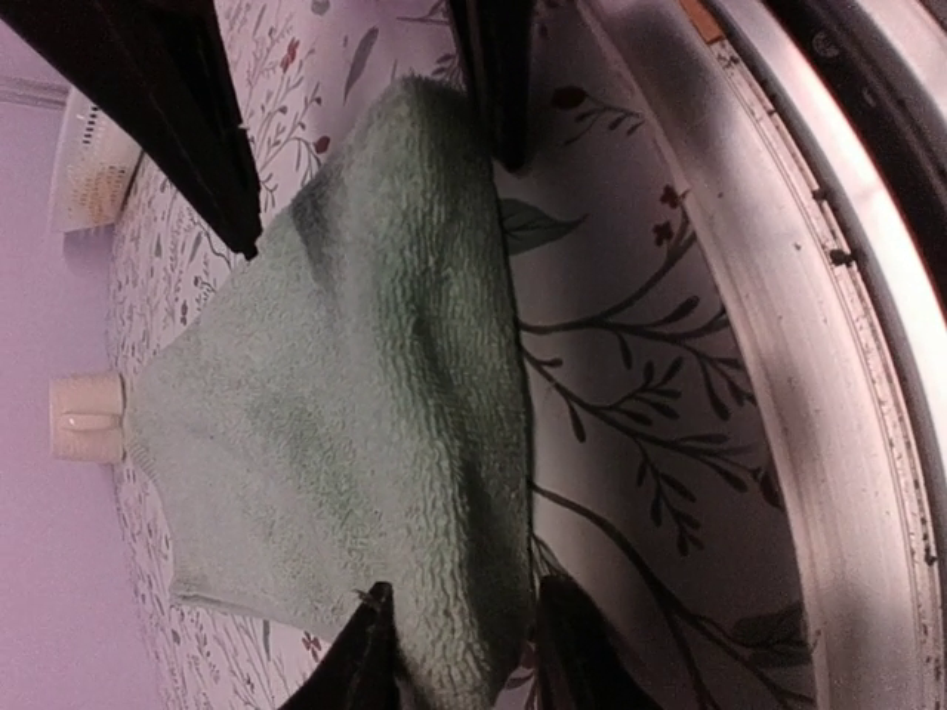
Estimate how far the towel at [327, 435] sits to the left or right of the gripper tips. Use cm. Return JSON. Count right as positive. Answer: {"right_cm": -4.0}
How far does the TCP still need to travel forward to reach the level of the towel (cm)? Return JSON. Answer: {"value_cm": 4.9}
